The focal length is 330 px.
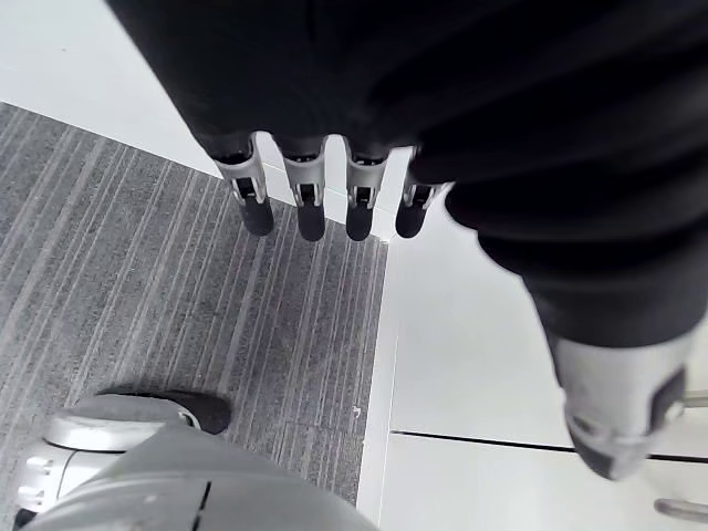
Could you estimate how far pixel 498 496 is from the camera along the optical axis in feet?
1.067

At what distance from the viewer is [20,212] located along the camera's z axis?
0.521 m

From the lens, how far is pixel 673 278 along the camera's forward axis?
64mm

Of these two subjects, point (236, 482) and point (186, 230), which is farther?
point (186, 230)

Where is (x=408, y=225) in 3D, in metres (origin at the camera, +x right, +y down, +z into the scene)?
(0.022, -0.024, 0.161)

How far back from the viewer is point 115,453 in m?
0.249

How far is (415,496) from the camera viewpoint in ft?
1.470

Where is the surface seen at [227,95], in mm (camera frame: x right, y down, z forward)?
(-28, -37, 69)

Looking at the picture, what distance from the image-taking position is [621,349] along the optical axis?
8.7 cm

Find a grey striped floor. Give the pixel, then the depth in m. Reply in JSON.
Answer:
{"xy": [167, 310], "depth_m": 0.563}

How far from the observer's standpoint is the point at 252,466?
0.662ft

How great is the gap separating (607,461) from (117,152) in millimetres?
779

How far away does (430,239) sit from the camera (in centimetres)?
61.2

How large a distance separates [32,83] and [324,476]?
2.627 ft

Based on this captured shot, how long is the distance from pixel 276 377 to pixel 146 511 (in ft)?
1.530

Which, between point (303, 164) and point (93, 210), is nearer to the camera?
point (303, 164)

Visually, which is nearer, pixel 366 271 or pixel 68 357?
pixel 68 357

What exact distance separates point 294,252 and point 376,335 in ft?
0.794
